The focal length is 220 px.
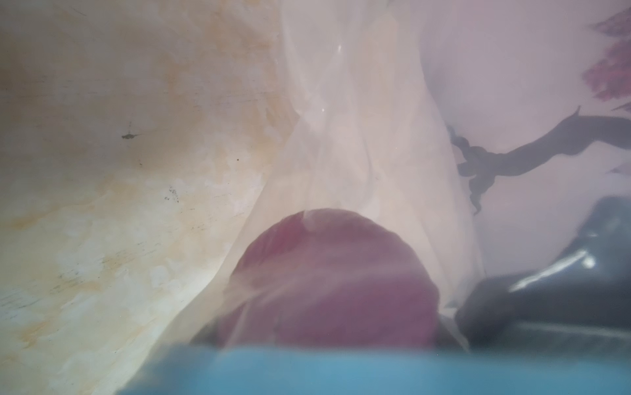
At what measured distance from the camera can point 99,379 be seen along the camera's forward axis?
169 millimetres

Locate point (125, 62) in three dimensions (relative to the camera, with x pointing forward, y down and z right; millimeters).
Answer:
(197, -105, -175)

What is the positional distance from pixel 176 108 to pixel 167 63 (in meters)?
0.043

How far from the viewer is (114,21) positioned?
0.643 feet

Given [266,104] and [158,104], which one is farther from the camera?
[266,104]

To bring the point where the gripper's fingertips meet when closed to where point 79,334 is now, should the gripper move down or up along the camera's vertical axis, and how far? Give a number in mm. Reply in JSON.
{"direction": "down", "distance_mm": 52}

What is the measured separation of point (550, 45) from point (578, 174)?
237mm

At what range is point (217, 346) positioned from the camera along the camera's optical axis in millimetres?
83

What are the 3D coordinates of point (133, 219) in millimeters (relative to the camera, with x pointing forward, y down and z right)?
(190, 26, -161)

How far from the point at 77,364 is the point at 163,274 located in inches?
2.85

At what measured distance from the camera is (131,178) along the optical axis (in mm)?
192

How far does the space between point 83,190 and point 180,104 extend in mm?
104

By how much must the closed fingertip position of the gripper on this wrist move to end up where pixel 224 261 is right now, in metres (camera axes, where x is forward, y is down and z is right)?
(0.126, 0.018, -0.094)

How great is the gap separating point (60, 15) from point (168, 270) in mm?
213

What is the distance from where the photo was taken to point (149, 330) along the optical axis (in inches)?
7.42

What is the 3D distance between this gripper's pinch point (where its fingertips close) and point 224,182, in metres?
0.184

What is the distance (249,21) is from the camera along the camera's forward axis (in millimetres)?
273

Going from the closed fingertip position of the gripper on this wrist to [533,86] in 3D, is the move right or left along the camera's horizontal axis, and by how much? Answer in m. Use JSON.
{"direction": "right", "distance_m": 0.430}

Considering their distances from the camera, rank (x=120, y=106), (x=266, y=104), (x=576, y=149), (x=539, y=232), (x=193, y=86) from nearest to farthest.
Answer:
1. (x=120, y=106)
2. (x=193, y=86)
3. (x=266, y=104)
4. (x=576, y=149)
5. (x=539, y=232)

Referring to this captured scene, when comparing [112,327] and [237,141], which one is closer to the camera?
[112,327]

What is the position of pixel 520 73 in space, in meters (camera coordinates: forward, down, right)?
(0.449, -0.217, 0.413)

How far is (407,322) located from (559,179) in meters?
0.606

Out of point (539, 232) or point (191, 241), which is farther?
point (539, 232)

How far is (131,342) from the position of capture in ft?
0.596

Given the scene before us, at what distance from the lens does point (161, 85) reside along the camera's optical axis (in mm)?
212

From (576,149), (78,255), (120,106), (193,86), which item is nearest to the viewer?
(78,255)

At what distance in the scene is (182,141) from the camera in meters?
0.218
